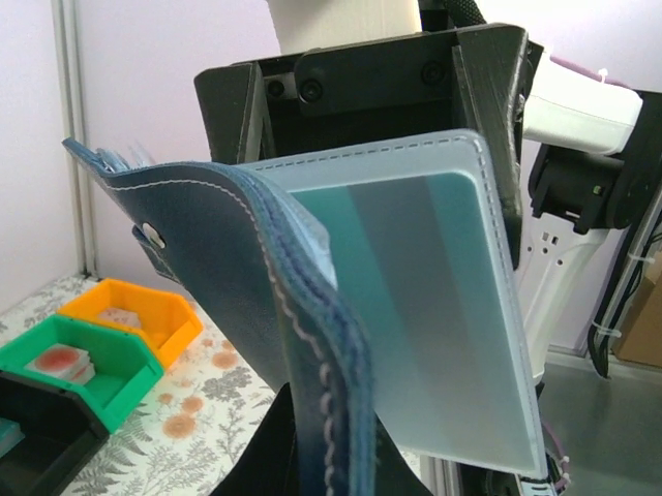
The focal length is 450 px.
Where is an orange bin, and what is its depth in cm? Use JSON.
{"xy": [171, 330], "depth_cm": 74.3}
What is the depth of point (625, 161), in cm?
38.7
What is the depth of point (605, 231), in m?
0.413
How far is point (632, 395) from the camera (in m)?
0.741
